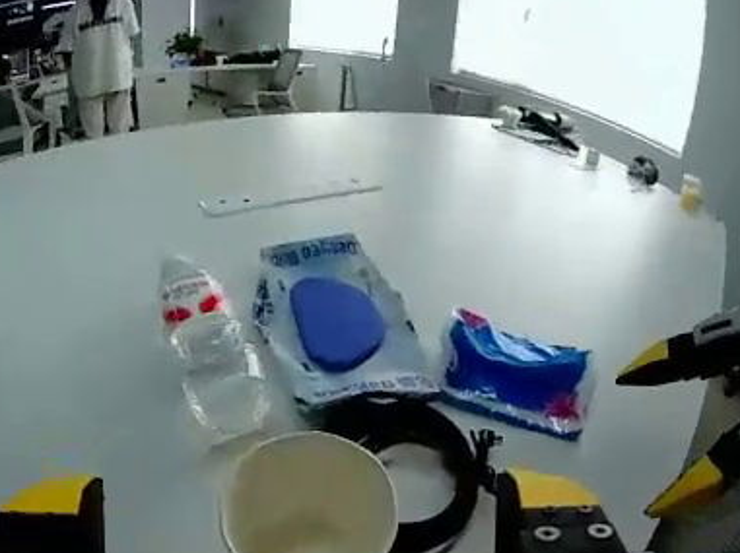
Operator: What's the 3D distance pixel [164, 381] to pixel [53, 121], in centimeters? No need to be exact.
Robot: I get 287 cm.
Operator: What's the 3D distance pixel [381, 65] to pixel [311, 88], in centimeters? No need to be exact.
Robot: I get 87 cm.
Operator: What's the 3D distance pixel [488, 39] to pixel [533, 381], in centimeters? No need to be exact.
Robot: I get 293 cm.
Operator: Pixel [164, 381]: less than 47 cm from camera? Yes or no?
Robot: yes
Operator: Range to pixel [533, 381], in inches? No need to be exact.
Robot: 12 in from the camera.
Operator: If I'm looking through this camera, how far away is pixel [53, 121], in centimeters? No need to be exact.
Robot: Close to 201 cm.
